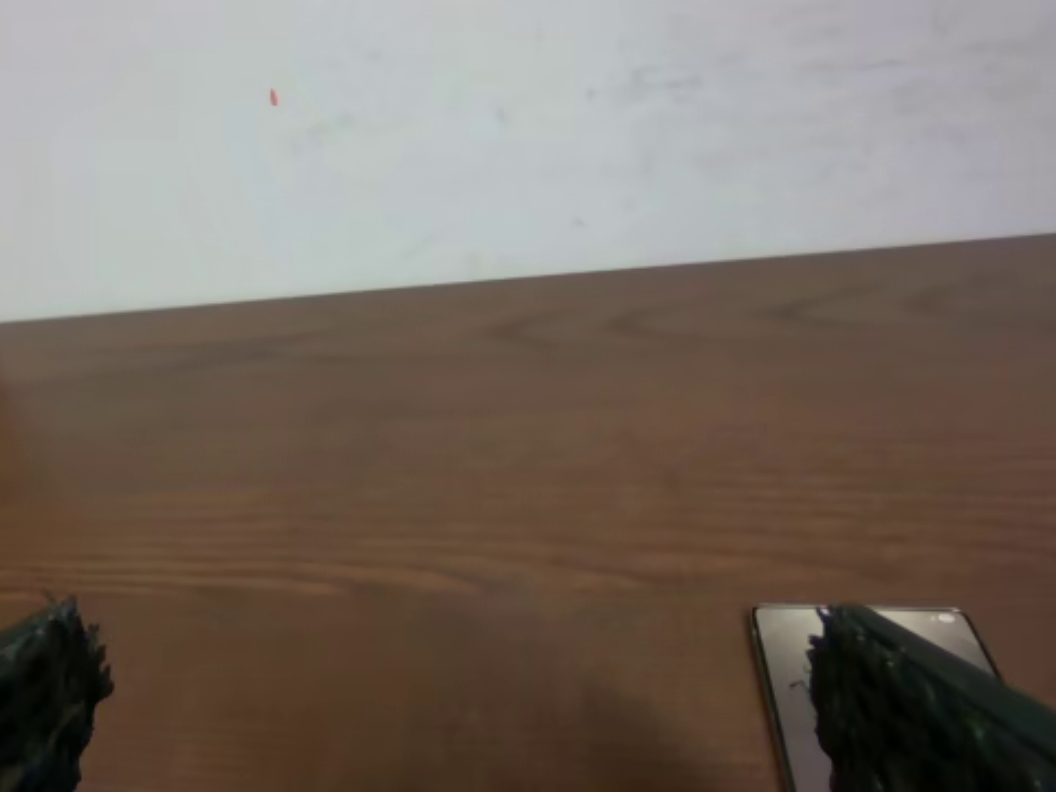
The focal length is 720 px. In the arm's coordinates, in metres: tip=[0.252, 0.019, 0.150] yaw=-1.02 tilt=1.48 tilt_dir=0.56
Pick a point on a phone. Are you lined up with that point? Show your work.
Phone: pixel (782, 623)
Going straight down, the gripper lands: below the image
Gap right in the image ≈ 0.117 m
Gap up in the image ≈ 0.129 m
Image right, in the arm's axes = (cos(yaw), sin(yaw)) = (cos(-1.02), sin(-1.02)) = (0.523, -0.852)
Image up, in the arm's axes = (-sin(yaw), cos(yaw)) = (0.852, 0.523)
Move = gap right · image right + gap up · image up = 0.117 · (0.523, -0.852) + 0.129 · (0.852, 0.523) = (0.171, -0.032) m
Goal = tip + move = (0.252, 0.019) + (0.171, -0.032) = (0.423, -0.013) m
Length of the move = √(0.171² + (-0.032)²) = 0.174 m
Lined up (within 0.02 m)? 0.174 ≥ 0.02, so no
